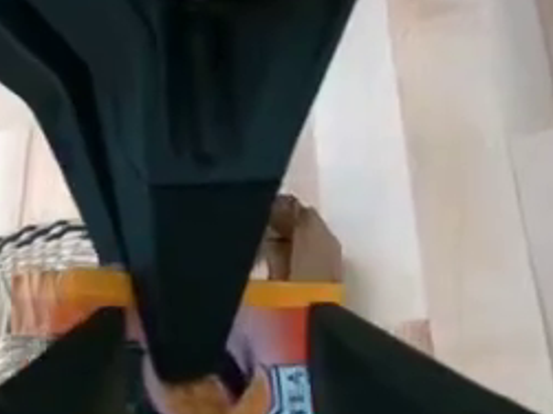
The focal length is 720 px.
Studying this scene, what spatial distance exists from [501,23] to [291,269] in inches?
6.65

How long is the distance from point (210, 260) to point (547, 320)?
0.23 metres

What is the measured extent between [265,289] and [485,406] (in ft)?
0.22

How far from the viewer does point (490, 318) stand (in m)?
0.32

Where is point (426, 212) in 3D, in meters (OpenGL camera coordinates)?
(0.066, -0.003, -0.342)

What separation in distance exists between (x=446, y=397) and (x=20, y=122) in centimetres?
42.0

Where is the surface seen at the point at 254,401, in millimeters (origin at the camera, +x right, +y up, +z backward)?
(-4, -36, -131)

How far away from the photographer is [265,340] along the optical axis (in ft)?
0.44

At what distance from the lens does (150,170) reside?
0.360ft

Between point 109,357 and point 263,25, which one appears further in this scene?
point 263,25

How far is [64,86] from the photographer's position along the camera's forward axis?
124 mm

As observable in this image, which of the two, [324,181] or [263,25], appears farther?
[324,181]

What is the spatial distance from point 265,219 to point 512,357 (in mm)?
215

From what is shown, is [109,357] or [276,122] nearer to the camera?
[109,357]

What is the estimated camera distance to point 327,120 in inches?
14.83

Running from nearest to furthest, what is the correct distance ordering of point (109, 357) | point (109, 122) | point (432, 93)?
point (109, 357) < point (109, 122) < point (432, 93)

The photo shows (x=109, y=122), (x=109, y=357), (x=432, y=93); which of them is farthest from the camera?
(x=432, y=93)

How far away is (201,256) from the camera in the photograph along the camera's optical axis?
11.8 centimetres

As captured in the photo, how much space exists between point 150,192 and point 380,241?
0.24m

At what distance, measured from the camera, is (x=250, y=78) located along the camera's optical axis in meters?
0.12

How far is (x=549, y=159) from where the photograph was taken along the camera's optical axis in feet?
1.10

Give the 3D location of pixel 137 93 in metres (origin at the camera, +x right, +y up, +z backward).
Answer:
(-0.021, 0.017, -0.108)

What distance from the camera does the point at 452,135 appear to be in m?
0.35
